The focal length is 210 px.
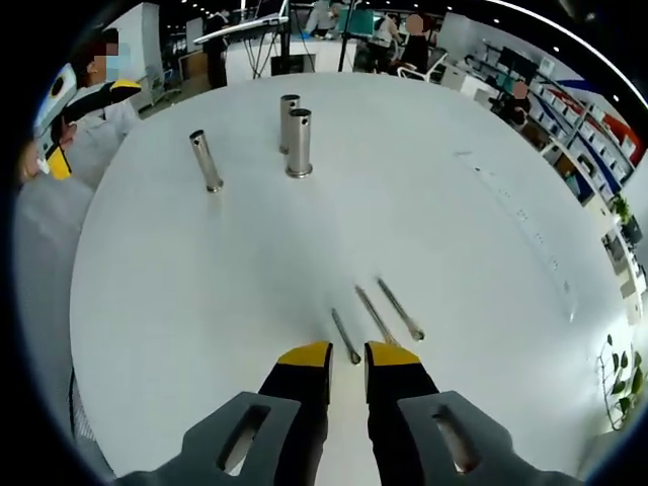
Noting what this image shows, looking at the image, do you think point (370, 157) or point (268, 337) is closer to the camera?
point (268, 337)

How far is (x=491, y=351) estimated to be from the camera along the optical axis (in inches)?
4.93

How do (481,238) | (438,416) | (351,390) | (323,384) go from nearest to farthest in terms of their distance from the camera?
1. (438,416)
2. (323,384)
3. (351,390)
4. (481,238)

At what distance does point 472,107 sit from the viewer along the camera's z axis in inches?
19.26

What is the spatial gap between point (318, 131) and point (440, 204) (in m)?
0.17

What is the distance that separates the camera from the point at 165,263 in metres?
0.14

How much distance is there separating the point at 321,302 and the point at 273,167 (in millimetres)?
143

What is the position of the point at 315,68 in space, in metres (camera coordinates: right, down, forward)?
(-0.196, -1.626, 1.442)

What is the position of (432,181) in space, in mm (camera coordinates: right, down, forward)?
(108, -74, 218)

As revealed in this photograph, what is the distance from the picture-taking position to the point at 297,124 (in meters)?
0.15

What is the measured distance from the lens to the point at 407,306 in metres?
0.14

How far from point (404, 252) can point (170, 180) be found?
0.845ft

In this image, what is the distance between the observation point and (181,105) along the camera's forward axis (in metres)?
0.31

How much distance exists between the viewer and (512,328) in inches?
5.35

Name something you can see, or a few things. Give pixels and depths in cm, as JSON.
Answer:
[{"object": "cotter pins", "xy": [375, 315], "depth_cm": 13.6}]

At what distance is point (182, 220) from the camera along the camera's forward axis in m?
0.16

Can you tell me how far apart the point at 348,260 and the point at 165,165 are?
0.26 metres

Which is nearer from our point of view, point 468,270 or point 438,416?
point 438,416
